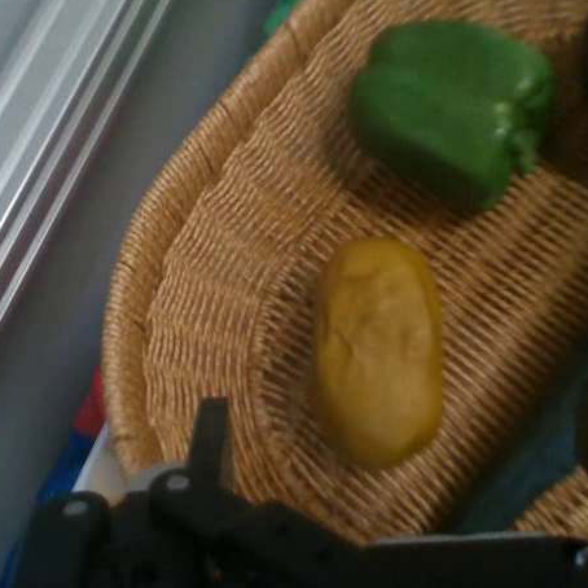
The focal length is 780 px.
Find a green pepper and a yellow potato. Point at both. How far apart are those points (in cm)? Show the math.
Green pepper: pixel (451, 108), depth ~ 32.7 cm
Yellow potato: pixel (377, 350), depth ~ 31.6 cm
Offset across the image ~ 10.5 cm
Depth offset = 32.7 - 31.6 = 1.1 cm
Distance = sqrt(offset across the image**2 + depth offset**2) = sqrt(10.5**2 + 1.1**2) = 10.6 cm
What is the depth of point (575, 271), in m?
0.353
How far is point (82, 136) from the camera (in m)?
0.463
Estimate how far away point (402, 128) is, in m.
0.335
